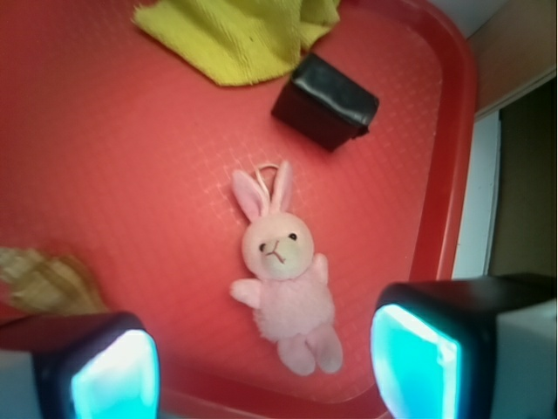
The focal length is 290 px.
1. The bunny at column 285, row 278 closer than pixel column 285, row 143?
yes
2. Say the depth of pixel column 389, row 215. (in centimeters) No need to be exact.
19
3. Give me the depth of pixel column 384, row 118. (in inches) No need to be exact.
8
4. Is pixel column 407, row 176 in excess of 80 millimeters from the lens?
yes
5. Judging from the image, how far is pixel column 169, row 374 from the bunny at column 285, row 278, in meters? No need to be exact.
0.09
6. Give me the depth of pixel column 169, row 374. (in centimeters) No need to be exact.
15
